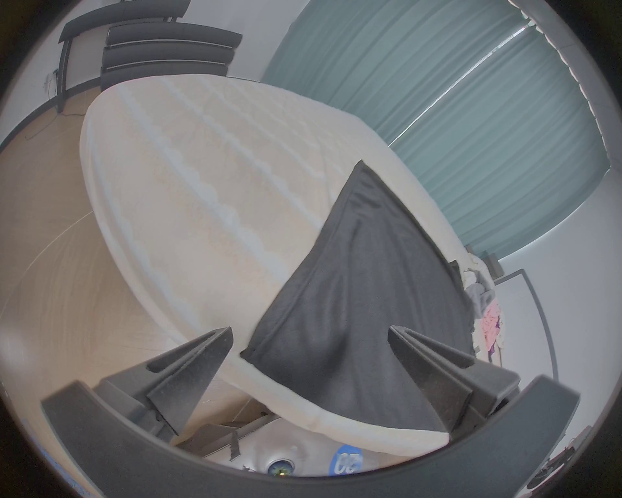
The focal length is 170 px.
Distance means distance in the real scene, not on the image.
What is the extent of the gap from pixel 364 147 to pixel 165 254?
63.0 cm

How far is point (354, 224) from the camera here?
22.0 centimetres

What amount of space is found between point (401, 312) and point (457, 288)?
379mm

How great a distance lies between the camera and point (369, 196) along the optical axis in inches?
11.30

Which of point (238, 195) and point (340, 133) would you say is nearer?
point (238, 195)

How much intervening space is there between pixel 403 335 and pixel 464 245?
2059mm

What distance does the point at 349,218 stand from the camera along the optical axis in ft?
0.726

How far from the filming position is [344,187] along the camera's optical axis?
0.258 meters

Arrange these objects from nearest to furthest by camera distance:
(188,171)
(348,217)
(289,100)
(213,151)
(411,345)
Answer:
(411,345), (188,171), (213,151), (348,217), (289,100)

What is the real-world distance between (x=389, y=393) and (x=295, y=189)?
24.6cm

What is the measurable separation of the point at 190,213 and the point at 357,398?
0.207 metres

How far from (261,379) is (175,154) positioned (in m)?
0.211

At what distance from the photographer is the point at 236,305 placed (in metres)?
0.107

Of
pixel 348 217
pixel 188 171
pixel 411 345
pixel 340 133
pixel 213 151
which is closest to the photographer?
pixel 411 345

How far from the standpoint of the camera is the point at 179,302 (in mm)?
94

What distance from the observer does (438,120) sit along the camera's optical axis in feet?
3.103

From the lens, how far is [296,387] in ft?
0.321

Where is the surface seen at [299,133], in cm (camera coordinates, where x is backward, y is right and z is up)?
(-28.3, -2.2, 22.3)

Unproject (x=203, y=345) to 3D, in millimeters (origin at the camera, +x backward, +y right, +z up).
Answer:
(-64, -51, -45)

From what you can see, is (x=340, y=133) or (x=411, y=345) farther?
(x=340, y=133)

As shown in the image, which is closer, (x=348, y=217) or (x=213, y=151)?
(x=213, y=151)

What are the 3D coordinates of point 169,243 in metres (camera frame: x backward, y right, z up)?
(-0.099, -0.102, 0.004)

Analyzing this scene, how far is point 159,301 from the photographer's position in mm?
91
